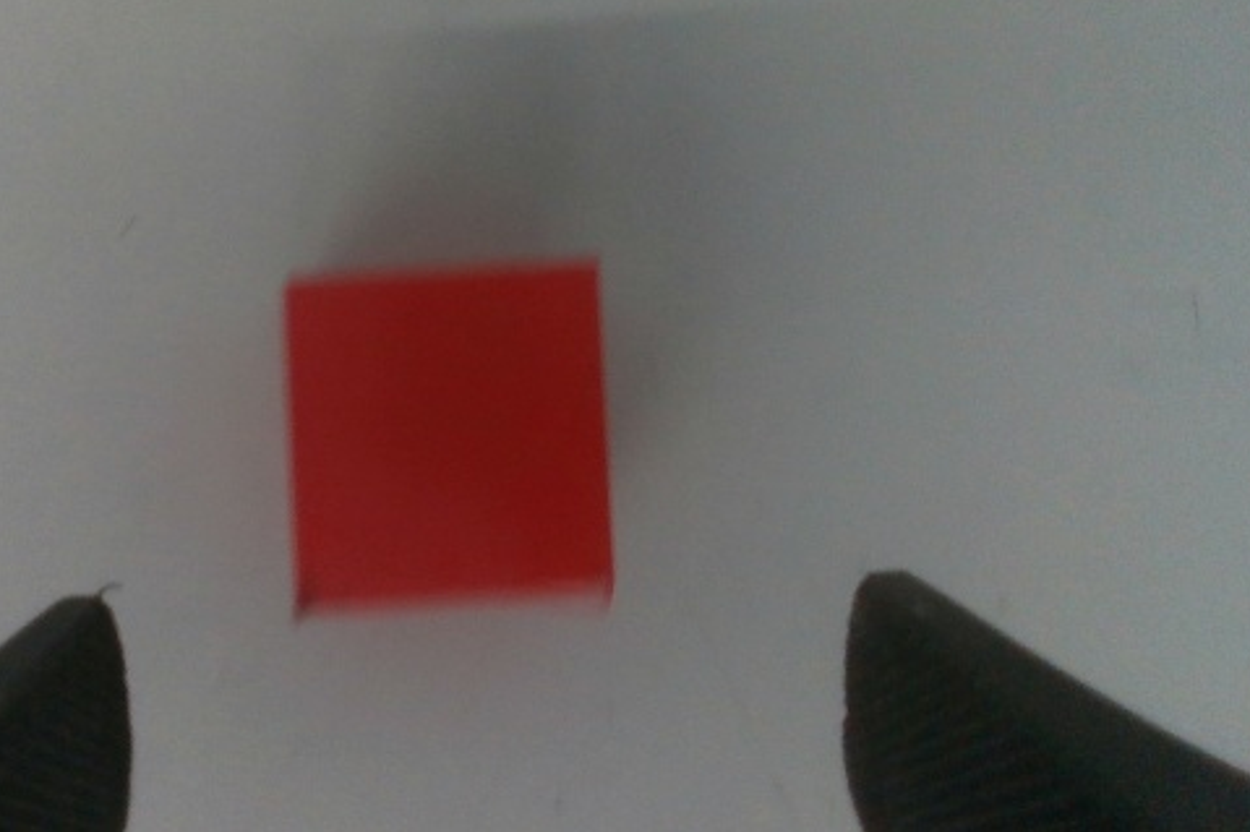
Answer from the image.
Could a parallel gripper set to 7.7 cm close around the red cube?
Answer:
yes
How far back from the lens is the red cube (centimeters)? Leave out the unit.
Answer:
17.6
